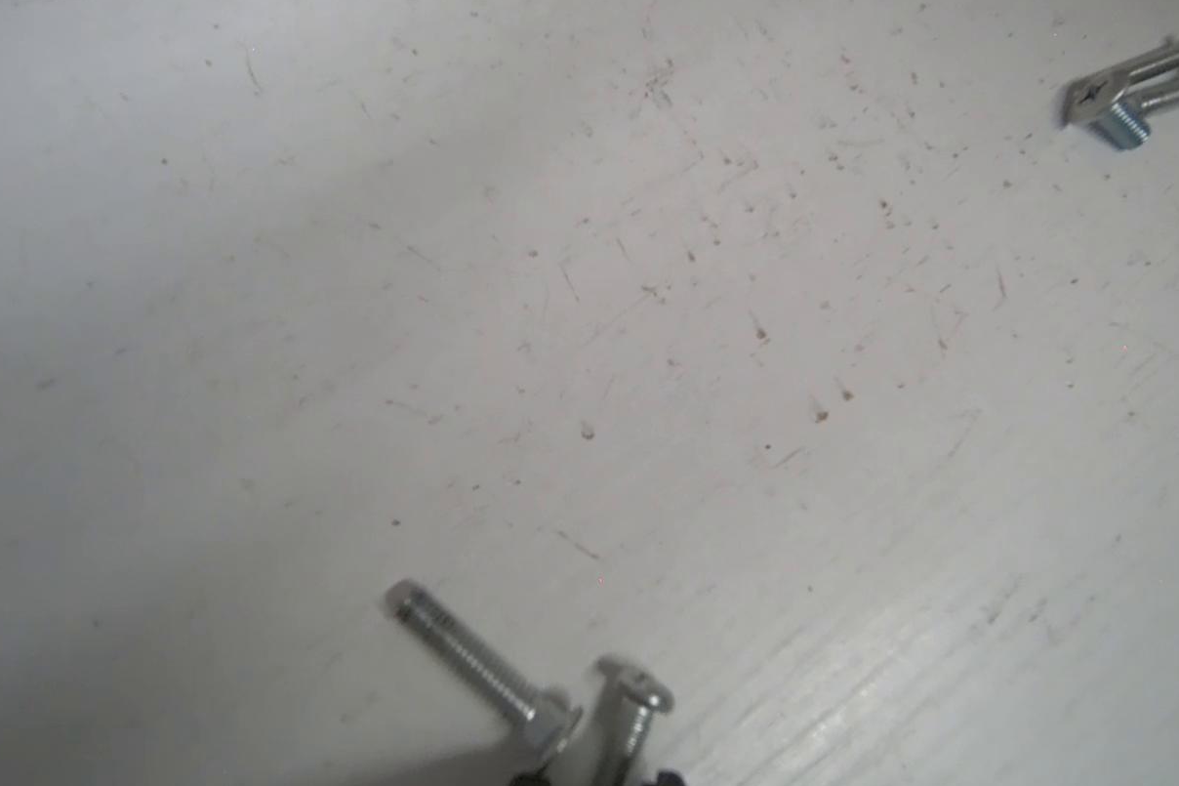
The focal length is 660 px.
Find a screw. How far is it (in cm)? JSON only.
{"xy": [544, 714], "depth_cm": 10.1}
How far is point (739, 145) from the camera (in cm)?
12.9
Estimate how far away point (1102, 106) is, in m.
0.14
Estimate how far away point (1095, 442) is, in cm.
12.7
